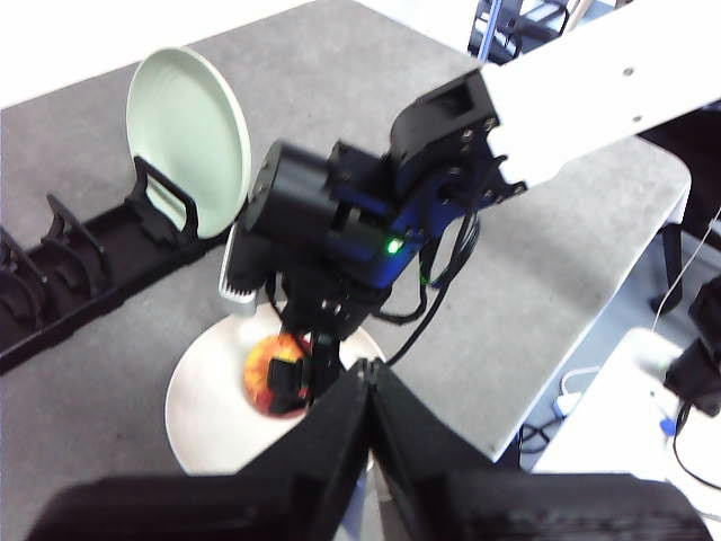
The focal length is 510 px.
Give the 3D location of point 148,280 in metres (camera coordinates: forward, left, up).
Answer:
(0.546, 0.235, -0.009)

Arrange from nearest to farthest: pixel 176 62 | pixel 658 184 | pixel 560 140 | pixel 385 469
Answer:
pixel 385 469
pixel 560 140
pixel 176 62
pixel 658 184

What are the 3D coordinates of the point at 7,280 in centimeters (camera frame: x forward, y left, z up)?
(50.9, 35.8, -0.9)

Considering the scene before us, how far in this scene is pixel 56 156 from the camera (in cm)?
67.0

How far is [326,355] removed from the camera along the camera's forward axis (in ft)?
1.23

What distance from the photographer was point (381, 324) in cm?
55.1

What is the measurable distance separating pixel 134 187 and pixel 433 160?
450mm

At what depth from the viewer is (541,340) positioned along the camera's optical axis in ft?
1.83

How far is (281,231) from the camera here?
0.991 ft

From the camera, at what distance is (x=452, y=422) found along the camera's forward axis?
48.7 centimetres

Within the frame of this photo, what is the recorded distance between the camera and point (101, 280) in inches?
20.53

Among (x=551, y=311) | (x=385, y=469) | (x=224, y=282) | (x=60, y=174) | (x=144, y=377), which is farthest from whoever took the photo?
(x=60, y=174)

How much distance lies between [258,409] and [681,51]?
0.40 m

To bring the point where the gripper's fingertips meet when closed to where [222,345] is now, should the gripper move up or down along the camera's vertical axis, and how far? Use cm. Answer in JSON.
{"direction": "down", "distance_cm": 4.2}

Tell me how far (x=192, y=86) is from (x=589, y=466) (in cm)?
55.0

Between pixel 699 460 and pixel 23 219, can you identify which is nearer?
pixel 699 460

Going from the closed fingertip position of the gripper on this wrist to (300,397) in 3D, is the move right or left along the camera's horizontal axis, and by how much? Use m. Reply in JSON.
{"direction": "left", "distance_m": 0.055}

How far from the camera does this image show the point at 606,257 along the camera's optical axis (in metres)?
0.65

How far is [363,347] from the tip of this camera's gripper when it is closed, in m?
0.40

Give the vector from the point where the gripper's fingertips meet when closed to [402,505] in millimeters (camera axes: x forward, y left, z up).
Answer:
(-41, -4, -8)

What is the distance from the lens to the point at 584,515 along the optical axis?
52 mm

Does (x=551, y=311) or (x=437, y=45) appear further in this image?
(x=437, y=45)

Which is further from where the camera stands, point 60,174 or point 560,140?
point 60,174

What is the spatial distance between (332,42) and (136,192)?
20.36 inches

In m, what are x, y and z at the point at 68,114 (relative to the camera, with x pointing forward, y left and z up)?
(0.728, 0.426, 0.223)

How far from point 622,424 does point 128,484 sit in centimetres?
55.0

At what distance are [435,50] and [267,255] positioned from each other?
773 mm
